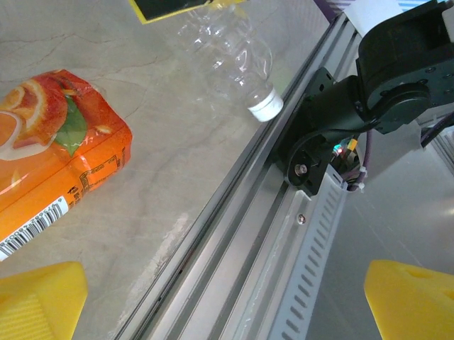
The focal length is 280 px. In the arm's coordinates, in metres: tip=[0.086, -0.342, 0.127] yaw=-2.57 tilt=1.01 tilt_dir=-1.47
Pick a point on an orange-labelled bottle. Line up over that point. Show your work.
Orange-labelled bottle: at (50, 163)
Spot straight below the gripper: (122, 282)
Gap right in the picture ≈ -0.055 m
Gap up in the picture ≈ 0.045 m
Picture right, in the arm's axes = (cos(yaw), sin(yaw)) = (cos(-2.57), sin(-2.57)) = (-0.841, -0.541)
Picture up, in the arm's axes = (-sin(yaw), cos(yaw)) = (0.541, -0.841)
Move = gap right × picture right + gap up × picture up = -0.055 × (-0.841, -0.541) + 0.045 × (0.541, -0.841) = (0.071, -0.008) m
Target = tip + move = (0.086, -0.342) + (0.071, -0.008) = (0.157, -0.350) m
Length of the move = √(0.071² + (-0.008)²) = 0.071 m
Lined up before the move (within 0.02 m)? 0.071 ≥ 0.02, so no
